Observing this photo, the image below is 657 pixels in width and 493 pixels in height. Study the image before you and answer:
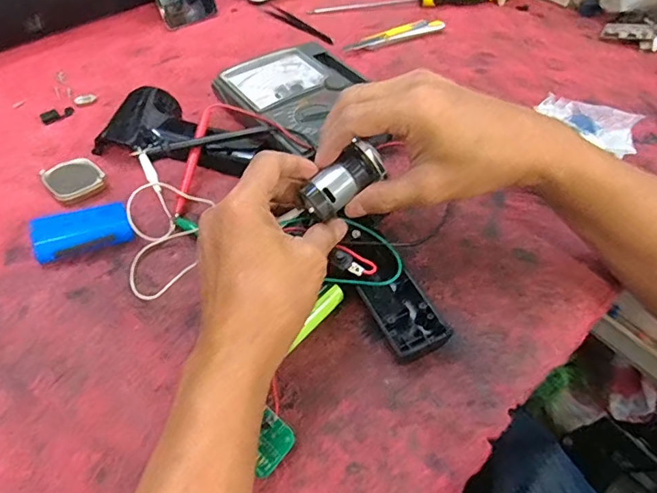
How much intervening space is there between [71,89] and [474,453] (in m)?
0.487

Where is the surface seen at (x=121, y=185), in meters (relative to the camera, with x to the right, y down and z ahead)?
(-0.175, -0.052, 0.423)

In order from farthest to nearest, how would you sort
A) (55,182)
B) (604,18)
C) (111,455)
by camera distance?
(604,18)
(55,182)
(111,455)

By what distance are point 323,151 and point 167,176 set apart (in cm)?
17.8

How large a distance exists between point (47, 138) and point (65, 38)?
186 millimetres

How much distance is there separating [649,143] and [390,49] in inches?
10.91

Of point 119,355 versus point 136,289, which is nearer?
point 119,355

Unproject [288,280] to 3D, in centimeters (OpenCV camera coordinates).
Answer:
(-2.2, 1.8, 27.6)

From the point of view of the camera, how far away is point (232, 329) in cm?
26.0

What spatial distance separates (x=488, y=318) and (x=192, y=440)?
21.3 centimetres

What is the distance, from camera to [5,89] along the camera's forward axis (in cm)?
49.9

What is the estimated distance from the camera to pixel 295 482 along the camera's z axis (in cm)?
27.8

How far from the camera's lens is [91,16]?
0.587 metres

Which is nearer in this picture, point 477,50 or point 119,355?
point 119,355

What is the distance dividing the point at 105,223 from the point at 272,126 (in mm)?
156

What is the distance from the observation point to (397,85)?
301 mm

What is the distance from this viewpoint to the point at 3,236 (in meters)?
0.365

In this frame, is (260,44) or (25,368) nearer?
(25,368)

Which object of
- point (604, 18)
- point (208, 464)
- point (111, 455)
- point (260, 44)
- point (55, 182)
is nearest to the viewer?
point (208, 464)

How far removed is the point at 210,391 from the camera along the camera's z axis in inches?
9.66

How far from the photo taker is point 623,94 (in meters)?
0.543

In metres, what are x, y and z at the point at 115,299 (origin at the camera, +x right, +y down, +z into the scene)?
(-0.143, 0.035, 0.340)

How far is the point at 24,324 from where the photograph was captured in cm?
31.8
